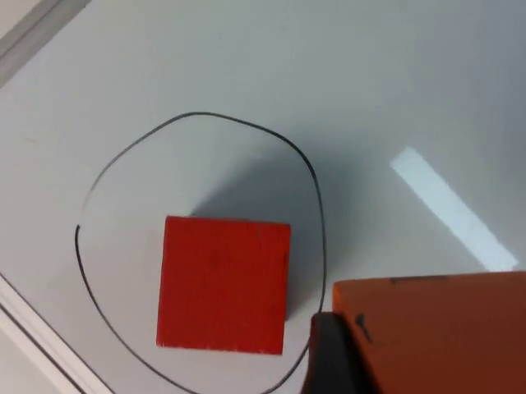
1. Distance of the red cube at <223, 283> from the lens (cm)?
19.3 centimetres
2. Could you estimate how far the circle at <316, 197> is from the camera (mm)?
253 millimetres
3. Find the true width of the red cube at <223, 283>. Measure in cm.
4.9 centimetres
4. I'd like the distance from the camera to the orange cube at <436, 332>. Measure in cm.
11.1 centimetres
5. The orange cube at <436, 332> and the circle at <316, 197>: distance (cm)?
14.6 centimetres
